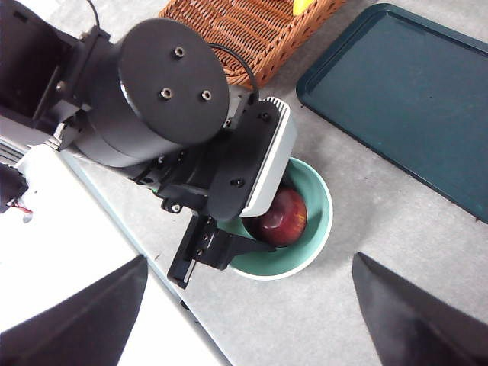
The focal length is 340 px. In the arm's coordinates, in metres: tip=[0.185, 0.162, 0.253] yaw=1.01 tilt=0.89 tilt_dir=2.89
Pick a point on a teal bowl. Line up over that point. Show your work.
Teal bowl: at (263, 266)
Going straight down, the gripper lands at: (334, 319)
Offset right in the picture: about -0.051 m
Offset up in the picture: about 0.040 m
Picture right, in the arm's axes = (cos(yaw), sin(yaw)) = (cos(1.01), sin(1.01)) = (0.532, 0.847)
Picture up, in the arm's axes = (-sin(yaw), cos(yaw)) = (-0.847, 0.532)
Move = offset right * picture right + offset up * picture up = -0.051 * (0.532, 0.847) + 0.040 * (-0.847, 0.532) = (-0.061, -0.022) m
Target = tip + move = (0.185, 0.162) + (-0.061, -0.022) = (0.124, 0.140) m
Distance to move = sqrt((-0.061)^2 + (-0.022)^2) = 0.065 m
Lined up before moving (within 0.02 m)? 0.065 >= 0.02, so no
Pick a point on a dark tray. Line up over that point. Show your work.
Dark tray: at (400, 81)
Going straight down, the gripper lands at: (334, 319)
Offset right in the picture: about 0.096 m
Offset up in the picture: about 0.243 m
Picture right, in the arm's axes = (cos(yaw), sin(yaw)) = (cos(1.01), sin(1.01)) = (0.532, 0.847)
Picture up, in the arm's axes = (-sin(yaw), cos(yaw)) = (-0.847, 0.532)
Move = offset right * picture right + offset up * picture up = 0.096 * (0.532, 0.847) + 0.243 * (-0.847, 0.532) = (-0.155, 0.211) m
Target = tip + move = (0.185, 0.162) + (-0.155, 0.211) = (0.030, 0.373) m
Distance to move = sqrt((-0.155)^2 + 0.211^2) = 0.262 m
Lined up before moving (within 0.02 m)? 0.262 >= 0.02, so no
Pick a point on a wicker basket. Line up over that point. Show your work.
Wicker basket: at (261, 30)
Going straight down, the gripper lands at: (334, 319)
Offset right in the picture: about -0.059 m
Offset up in the picture: about 0.366 m
Picture right, in the arm's axes = (cos(yaw), sin(yaw)) = (cos(1.01), sin(1.01)) = (0.532, 0.847)
Picture up, in the arm's axes = (-sin(yaw), cos(yaw)) = (-0.847, 0.532)
Move = offset right * picture right + offset up * picture up = -0.059 * (0.532, 0.847) + 0.366 * (-0.847, 0.532) = (-0.341, 0.145) m
Target = tip + move = (0.185, 0.162) + (-0.341, 0.145) = (-0.156, 0.307) m
Distance to move = sqrt((-0.341)^2 + 0.145^2) = 0.371 m
Lined up before moving (within 0.02 m)? 0.371 >= 0.02, so no
